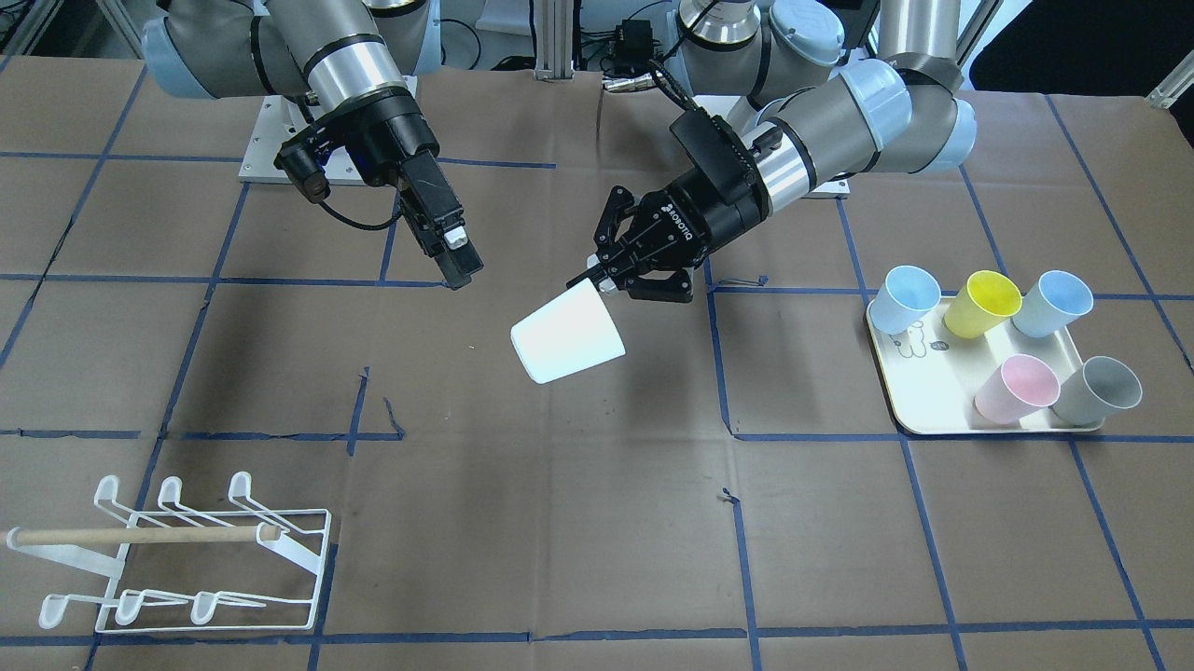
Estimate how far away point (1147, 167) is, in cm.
115.5
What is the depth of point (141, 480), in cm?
79.8
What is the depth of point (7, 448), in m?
0.808
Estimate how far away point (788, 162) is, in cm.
55.2
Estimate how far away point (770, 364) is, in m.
0.923
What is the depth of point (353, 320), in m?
0.932
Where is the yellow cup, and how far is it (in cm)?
(985, 300), 94.1 cm
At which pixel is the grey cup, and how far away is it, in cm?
(1102, 386), 88.3 cm
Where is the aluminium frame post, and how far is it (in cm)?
(555, 20), 109.4 cm
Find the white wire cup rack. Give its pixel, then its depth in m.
(141, 559), 0.749 m
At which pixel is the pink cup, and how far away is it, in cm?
(1022, 384), 88.1 cm
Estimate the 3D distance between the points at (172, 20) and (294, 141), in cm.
23.2
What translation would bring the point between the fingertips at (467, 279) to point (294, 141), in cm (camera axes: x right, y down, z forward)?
-12.8, -10.6, -6.9
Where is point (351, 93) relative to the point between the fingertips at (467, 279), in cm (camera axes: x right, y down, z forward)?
-8.6, -15.0, -5.6
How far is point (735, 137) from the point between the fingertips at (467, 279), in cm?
26.7
